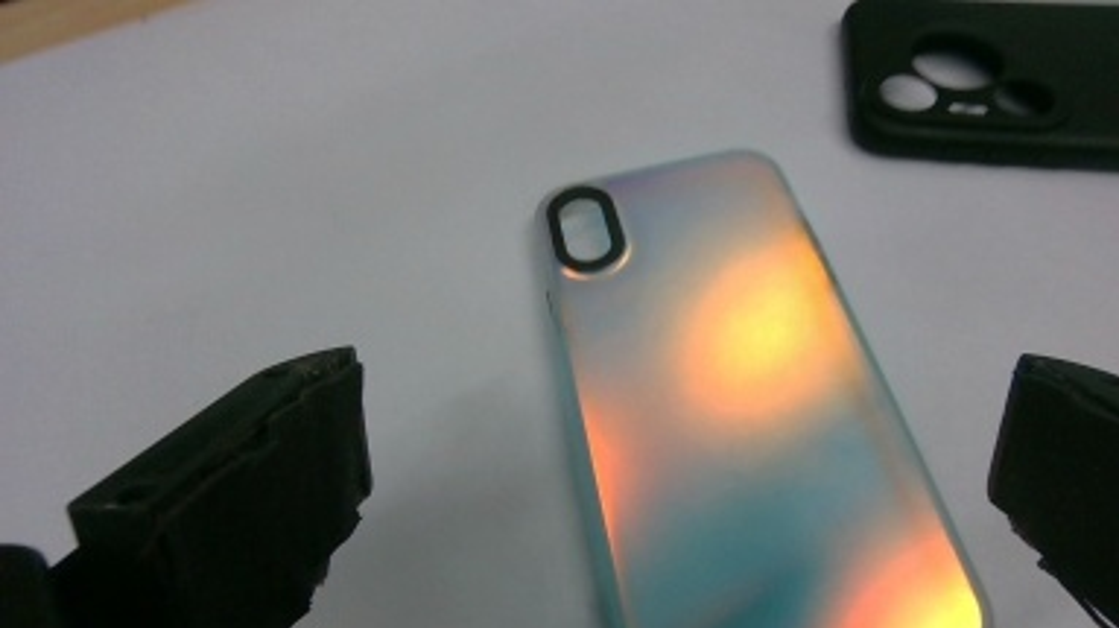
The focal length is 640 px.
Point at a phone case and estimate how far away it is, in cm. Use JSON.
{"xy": [790, 591], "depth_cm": 13.5}
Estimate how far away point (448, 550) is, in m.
0.146
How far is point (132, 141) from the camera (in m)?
0.222
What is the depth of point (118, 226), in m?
0.202
